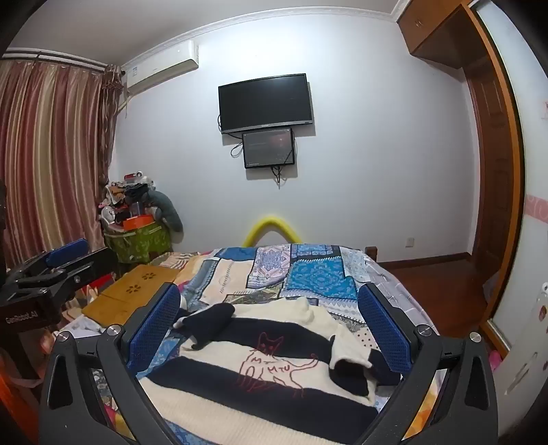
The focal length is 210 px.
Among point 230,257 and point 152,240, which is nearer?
point 230,257

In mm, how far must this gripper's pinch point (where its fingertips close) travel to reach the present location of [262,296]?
602

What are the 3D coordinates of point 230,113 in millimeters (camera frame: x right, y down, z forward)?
(-298, -922, 1521)

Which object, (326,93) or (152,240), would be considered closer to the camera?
(326,93)

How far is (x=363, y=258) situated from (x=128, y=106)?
2621 millimetres

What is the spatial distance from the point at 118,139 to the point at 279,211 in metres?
2.004

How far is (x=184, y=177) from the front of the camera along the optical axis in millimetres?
1809

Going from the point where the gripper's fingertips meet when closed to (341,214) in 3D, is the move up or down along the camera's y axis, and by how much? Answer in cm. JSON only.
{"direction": "up", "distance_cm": 14.7}

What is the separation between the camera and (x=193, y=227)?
6.303 ft

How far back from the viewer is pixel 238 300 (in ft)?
2.435

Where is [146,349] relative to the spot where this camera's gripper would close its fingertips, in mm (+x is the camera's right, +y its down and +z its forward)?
(-57, 20, -56)

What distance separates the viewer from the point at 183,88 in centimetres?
157.8

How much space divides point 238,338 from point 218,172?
1541 millimetres

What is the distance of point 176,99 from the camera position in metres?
1.617

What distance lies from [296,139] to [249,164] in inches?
16.52

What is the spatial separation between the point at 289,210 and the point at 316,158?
1.572 feet

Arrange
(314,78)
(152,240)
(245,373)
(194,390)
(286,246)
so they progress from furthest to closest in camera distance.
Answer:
1. (152,240)
2. (314,78)
3. (286,246)
4. (245,373)
5. (194,390)

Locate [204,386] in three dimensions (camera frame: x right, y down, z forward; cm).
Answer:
(-10.4, 26.2, 26.5)

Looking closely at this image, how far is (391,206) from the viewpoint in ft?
5.189

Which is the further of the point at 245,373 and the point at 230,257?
the point at 230,257

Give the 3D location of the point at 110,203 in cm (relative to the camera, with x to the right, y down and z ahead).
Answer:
(-158.2, -24.5, 169.8)

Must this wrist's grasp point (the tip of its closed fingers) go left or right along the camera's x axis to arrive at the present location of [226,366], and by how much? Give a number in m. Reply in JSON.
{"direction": "left", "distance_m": 0.077}

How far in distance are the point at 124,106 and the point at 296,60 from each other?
1.900m

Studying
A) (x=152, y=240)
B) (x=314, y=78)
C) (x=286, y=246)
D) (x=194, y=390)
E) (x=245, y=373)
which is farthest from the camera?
(x=152, y=240)

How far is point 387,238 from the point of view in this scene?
166.1 centimetres

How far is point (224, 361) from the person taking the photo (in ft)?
1.136

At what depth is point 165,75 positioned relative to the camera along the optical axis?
59.52 inches
